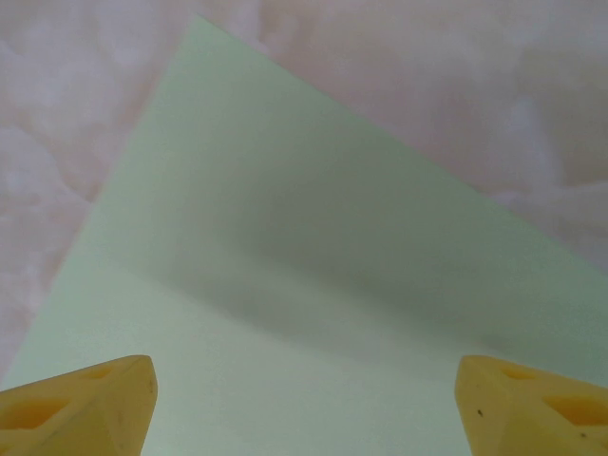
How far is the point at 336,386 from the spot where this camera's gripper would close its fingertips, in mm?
29

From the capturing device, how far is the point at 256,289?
0.12 m

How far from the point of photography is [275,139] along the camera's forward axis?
114mm

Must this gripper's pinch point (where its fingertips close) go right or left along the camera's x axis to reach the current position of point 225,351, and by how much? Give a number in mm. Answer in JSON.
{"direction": "left", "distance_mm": 27}

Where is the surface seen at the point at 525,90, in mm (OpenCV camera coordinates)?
(60, -38, 100)

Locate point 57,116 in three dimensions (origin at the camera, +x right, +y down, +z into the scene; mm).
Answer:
(-85, -40, 128)

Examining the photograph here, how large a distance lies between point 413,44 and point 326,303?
0.261ft

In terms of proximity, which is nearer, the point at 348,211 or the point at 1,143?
the point at 348,211

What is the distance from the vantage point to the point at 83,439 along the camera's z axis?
66 millimetres

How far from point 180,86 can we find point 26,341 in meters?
0.11

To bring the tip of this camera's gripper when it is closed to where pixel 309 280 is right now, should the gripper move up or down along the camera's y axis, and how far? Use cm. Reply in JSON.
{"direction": "up", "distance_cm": 2.0}

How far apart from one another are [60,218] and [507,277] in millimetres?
148

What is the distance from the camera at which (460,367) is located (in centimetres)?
9.1

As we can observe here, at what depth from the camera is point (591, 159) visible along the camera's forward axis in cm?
9.9

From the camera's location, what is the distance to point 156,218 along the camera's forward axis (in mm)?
124

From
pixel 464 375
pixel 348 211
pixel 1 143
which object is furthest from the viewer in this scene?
pixel 1 143

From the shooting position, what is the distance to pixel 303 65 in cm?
11.1

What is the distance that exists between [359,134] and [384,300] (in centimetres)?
5.0

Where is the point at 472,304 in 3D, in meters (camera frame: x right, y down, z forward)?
(0.049, 0.021, 0.108)

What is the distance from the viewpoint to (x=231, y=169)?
118 mm

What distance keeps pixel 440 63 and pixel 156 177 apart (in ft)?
0.31

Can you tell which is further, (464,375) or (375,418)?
(375,418)

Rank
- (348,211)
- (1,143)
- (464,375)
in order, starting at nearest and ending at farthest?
(464,375)
(348,211)
(1,143)

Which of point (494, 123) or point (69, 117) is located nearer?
point (494, 123)

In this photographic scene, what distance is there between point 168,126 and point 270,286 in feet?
0.20

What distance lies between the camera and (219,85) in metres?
0.12

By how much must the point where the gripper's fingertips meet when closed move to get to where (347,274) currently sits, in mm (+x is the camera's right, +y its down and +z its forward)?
(12, -23, 20)
